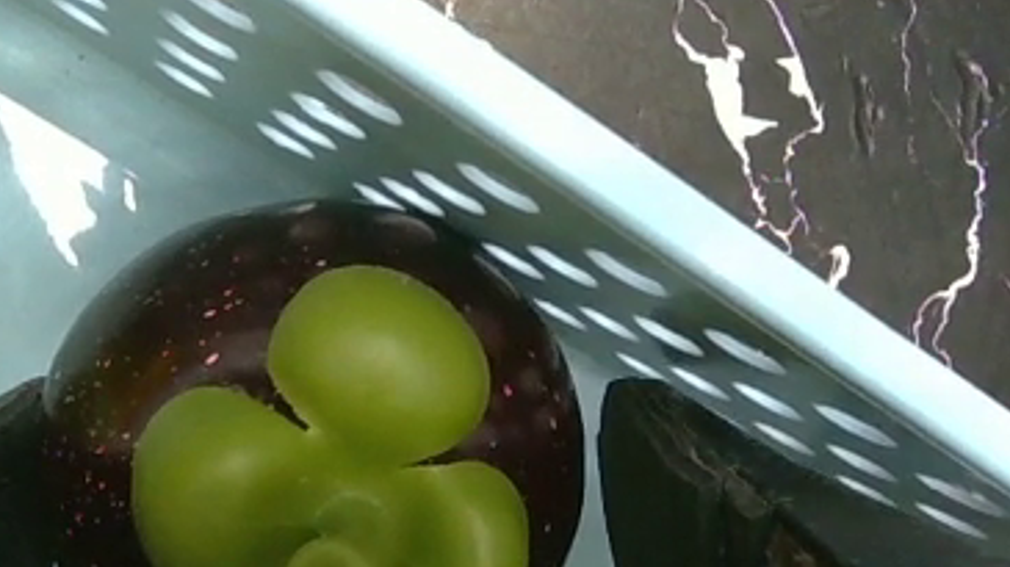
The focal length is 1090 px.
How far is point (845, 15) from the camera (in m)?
0.181
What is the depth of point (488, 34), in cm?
16.8
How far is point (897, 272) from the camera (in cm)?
18.7
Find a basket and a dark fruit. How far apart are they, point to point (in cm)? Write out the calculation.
Basket: at (206, 20), depth ≈ 10.0 cm
Dark fruit: at (344, 355), depth ≈ 10.0 cm
Gap across the image ≈ 3.3 cm
Depth gap = 10.0 − 10.0 = 0.0 cm
Distance = √(gap across the image² + depth gap²) = √(3.3² + 0.0²) = 3.3 cm
